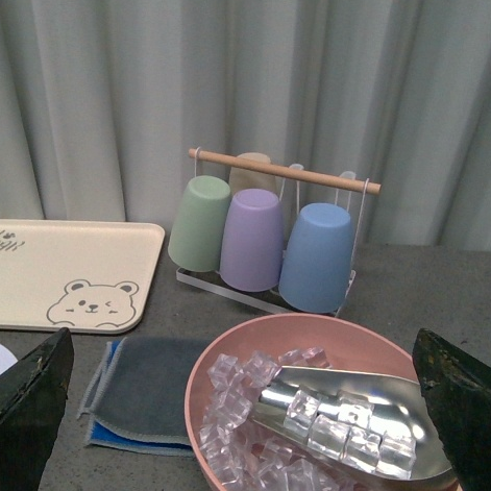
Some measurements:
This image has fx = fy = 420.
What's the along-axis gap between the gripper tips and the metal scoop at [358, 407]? 13.4 cm
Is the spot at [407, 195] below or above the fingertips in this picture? above
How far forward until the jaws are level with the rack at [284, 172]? 42.4 cm
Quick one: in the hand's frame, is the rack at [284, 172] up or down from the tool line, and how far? 11.2 cm down
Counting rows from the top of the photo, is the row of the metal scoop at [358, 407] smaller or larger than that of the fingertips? larger
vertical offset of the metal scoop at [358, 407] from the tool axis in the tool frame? 19.3 cm down
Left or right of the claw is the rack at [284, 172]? right
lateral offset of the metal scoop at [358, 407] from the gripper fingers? 11.1 cm to the right
